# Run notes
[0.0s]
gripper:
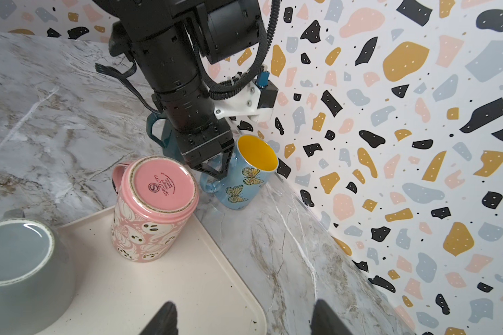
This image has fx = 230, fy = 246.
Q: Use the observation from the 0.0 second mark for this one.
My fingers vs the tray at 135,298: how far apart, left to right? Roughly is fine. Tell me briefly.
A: About 5 inches left.
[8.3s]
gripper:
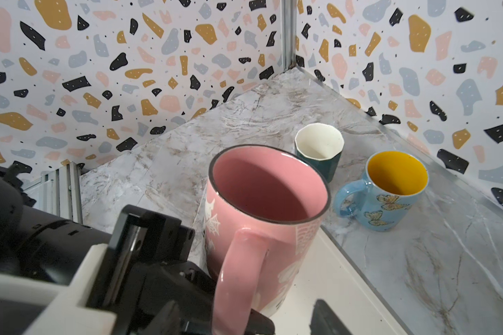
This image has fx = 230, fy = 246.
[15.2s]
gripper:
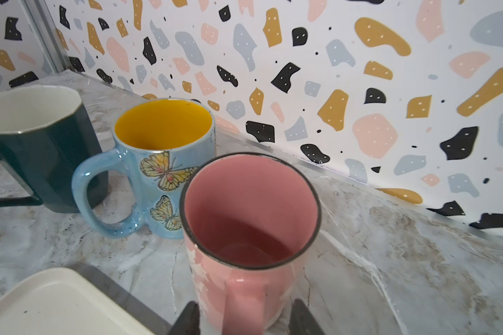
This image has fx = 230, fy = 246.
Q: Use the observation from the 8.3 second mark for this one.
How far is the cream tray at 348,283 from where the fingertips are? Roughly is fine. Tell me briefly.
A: 14 inches in a straight line.
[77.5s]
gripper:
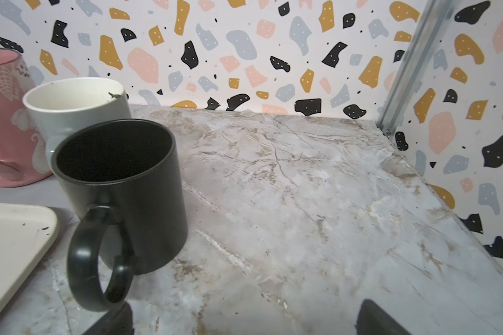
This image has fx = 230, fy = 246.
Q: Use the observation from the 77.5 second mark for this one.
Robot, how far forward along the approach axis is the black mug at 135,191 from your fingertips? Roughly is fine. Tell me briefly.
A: 3 inches along the approach axis.
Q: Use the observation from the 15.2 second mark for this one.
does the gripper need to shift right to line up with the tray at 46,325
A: no
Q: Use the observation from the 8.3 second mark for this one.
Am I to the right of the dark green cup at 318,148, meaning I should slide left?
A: no
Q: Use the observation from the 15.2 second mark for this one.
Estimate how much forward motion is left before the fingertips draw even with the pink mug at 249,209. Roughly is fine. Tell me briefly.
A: Something like 4 inches.
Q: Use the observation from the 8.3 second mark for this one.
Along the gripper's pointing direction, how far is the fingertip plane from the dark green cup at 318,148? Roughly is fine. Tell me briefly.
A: 15 inches more.
